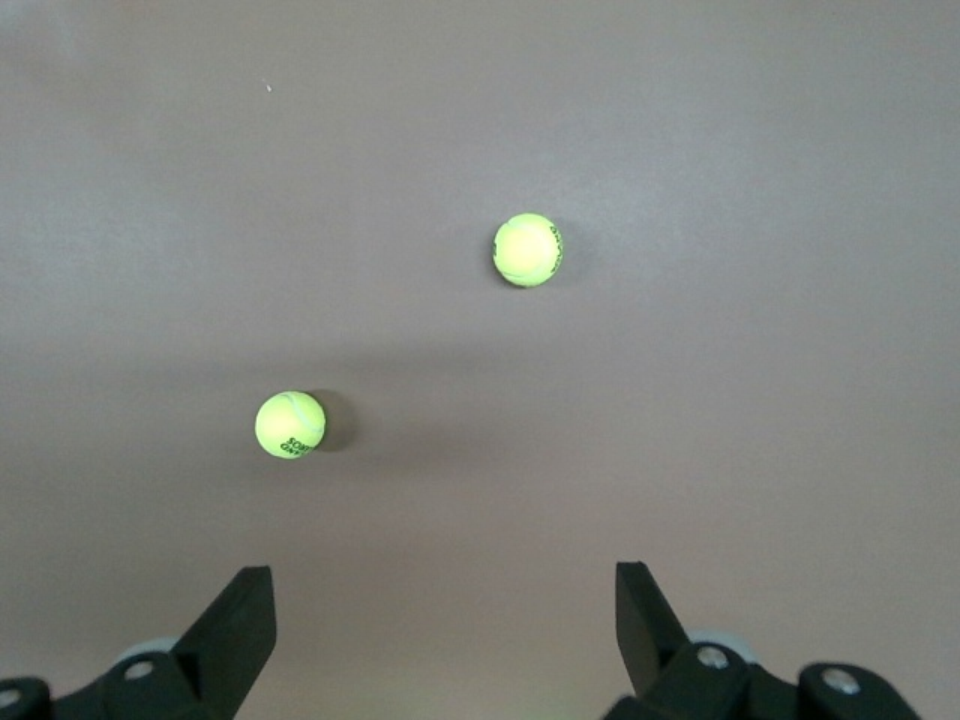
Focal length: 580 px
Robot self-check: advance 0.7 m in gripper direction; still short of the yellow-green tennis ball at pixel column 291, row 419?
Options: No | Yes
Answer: No
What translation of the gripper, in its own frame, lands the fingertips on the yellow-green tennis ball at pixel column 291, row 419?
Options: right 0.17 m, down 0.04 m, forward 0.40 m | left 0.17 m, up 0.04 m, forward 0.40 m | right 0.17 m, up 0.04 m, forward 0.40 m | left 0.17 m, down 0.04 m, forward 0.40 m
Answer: left 0.17 m, down 0.04 m, forward 0.40 m
